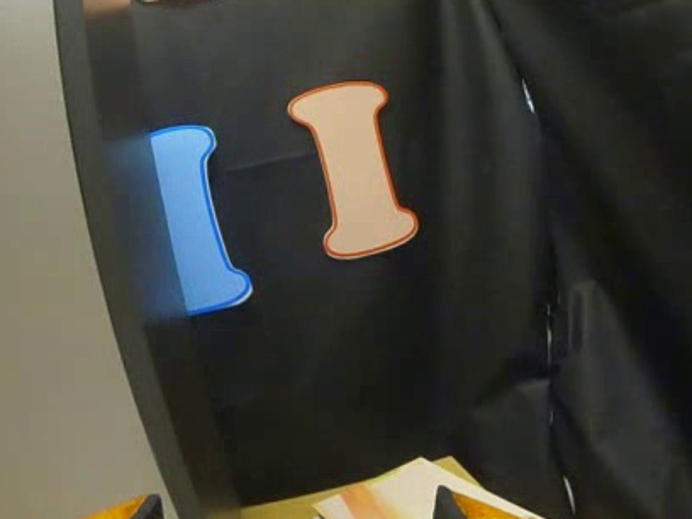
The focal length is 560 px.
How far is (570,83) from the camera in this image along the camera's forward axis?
0.73 meters

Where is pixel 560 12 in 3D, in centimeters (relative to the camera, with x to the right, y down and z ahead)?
(33.1, -42.0, 69.1)

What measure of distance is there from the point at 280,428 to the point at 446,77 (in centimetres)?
70.8

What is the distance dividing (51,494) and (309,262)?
0.58m

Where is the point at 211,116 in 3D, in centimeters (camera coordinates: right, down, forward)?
(-18.9, -23.4, 73.1)

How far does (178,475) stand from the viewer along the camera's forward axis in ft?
0.90

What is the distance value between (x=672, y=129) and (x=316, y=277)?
1.832 ft

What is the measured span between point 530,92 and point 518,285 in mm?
366

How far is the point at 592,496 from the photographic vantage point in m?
0.78

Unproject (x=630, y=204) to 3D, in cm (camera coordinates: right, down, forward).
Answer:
(40.9, -9.1, 69.7)

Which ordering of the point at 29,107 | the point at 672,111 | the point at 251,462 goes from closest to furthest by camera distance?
1. the point at 29,107
2. the point at 672,111
3. the point at 251,462

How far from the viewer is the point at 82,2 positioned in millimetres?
229

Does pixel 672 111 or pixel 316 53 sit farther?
pixel 316 53

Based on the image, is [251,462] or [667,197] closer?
[667,197]

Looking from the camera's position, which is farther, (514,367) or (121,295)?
(514,367)

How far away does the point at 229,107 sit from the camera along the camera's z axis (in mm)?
741

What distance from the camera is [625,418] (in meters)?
0.76

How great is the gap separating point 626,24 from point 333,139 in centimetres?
47.6

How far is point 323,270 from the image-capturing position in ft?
2.63

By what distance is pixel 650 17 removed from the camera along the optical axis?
0.55 meters

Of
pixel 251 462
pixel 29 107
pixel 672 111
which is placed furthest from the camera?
pixel 251 462

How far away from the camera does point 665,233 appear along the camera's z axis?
64.7 centimetres

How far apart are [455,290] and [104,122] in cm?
73.0
